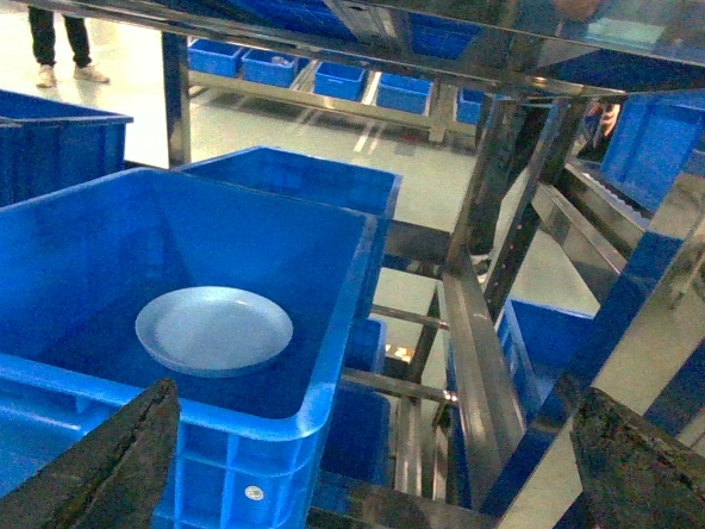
Robot, how far are your fingertips from the shiny stainless-steel rack at pixel <528, 514>?

30.9cm

